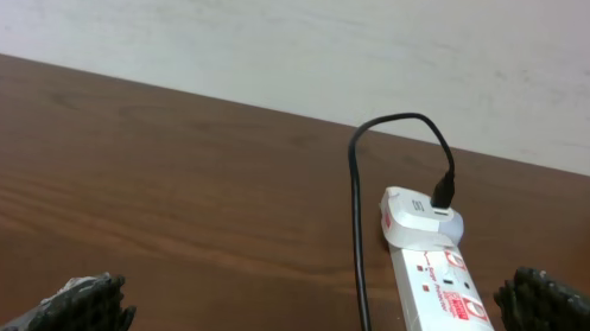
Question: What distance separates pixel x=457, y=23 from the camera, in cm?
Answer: 53.9cm

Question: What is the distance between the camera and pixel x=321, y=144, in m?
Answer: 0.539m

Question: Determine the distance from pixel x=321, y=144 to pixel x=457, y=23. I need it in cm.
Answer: 26.0cm

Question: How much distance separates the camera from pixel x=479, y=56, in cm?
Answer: 55.9cm

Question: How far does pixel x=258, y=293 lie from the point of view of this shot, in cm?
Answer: 29.9cm

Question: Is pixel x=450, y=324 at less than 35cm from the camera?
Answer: Yes

